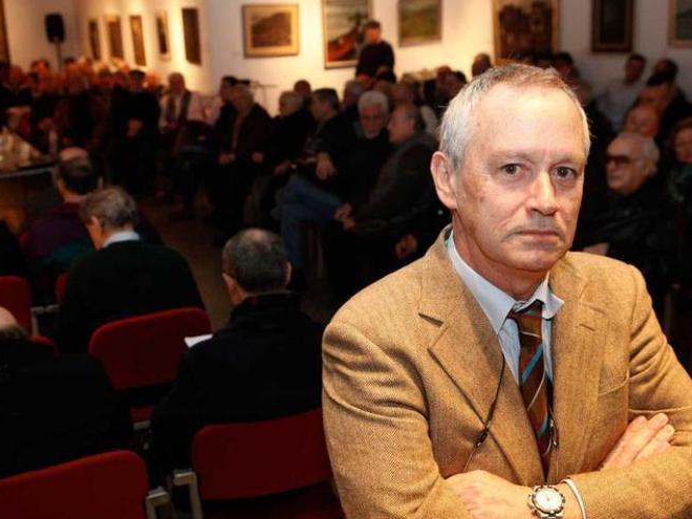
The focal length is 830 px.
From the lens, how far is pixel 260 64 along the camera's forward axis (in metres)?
10.9

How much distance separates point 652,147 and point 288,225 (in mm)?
2979

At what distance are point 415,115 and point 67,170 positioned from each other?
7.44 feet

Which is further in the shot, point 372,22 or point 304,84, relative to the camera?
point 372,22

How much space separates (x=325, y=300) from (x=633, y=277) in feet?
15.7

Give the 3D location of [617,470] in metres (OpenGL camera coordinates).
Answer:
(0.42, -0.33, -1.31)

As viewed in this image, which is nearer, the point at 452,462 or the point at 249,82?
the point at 452,462

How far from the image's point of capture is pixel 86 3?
54.2ft

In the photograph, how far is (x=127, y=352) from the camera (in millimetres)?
3273

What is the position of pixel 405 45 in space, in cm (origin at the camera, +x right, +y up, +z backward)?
(84, 304, -1187)

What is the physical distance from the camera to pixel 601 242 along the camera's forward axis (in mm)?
4201

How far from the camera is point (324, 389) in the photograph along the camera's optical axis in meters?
1.31

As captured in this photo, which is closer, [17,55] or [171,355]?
[171,355]

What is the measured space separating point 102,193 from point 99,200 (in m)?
0.06

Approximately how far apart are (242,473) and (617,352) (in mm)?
1346

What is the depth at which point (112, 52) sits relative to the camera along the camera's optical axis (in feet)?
50.6

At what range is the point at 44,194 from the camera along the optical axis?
19.5 feet

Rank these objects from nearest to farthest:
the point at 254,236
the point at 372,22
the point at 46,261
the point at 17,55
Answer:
the point at 254,236, the point at 46,261, the point at 372,22, the point at 17,55

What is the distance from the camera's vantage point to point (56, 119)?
11.4m

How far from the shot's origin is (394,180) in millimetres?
5274

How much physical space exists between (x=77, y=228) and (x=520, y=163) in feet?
12.9

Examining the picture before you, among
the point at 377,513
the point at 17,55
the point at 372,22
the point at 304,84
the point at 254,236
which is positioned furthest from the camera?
the point at 17,55

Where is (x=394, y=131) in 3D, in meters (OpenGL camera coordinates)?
(0.32, 0.85, -5.56)
